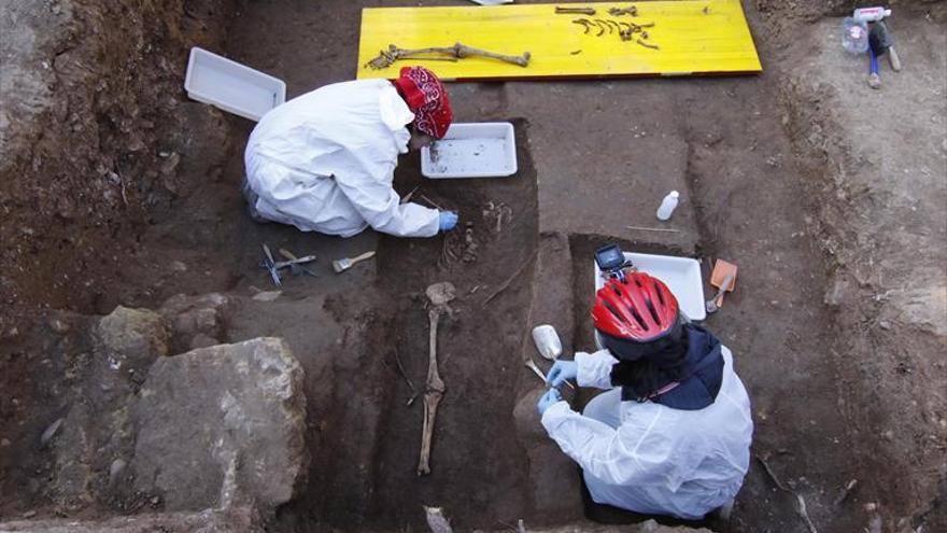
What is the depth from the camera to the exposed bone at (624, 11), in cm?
614.8
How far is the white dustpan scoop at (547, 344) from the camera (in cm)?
426.6
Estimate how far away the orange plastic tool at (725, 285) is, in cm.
477.0
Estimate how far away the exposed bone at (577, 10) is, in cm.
616.8
